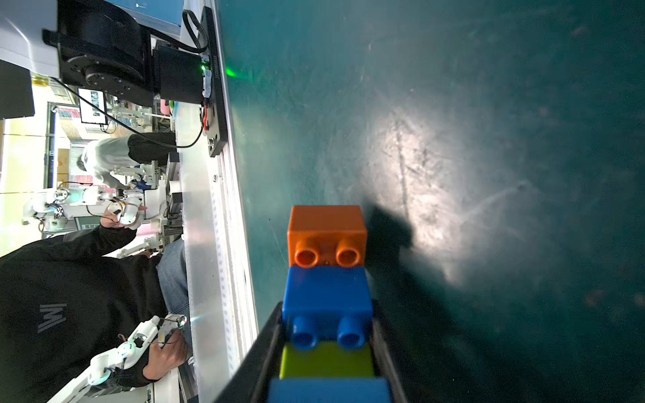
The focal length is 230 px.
The point at (348, 228) and the point at (327, 154): which is further from the camera? Return JSON. Answer: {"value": "point at (327, 154)"}
What's the range from the camera to the point at (501, 114)? Measure in meters. Return JSON. Answer: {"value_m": 0.067}
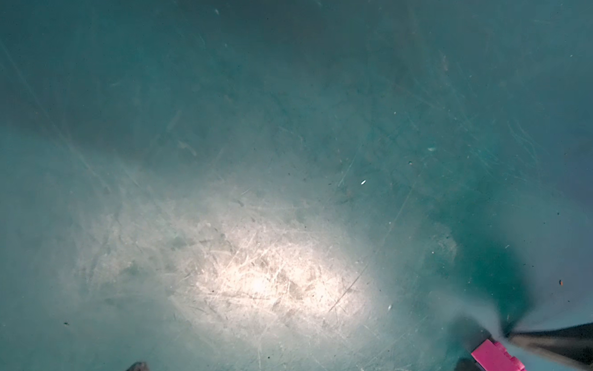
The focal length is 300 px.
What's the range from the camera to the point at (320, 335)? Measure in meters. Return JSON. Answer: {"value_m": 0.207}
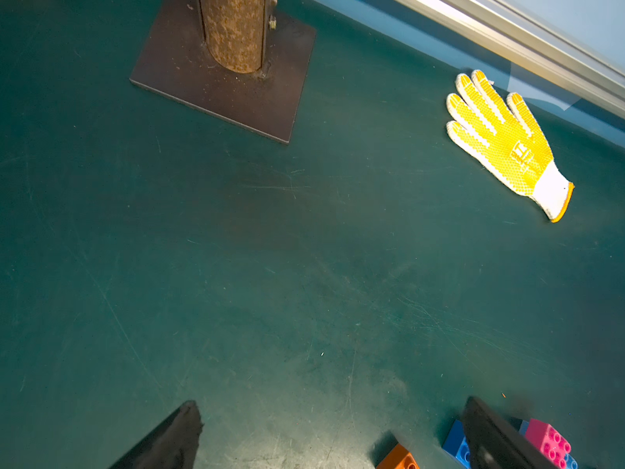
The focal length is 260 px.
What's the range from the camera to the point at (120, 117)? Measure in meters. Return JSON. Answer: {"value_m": 0.248}
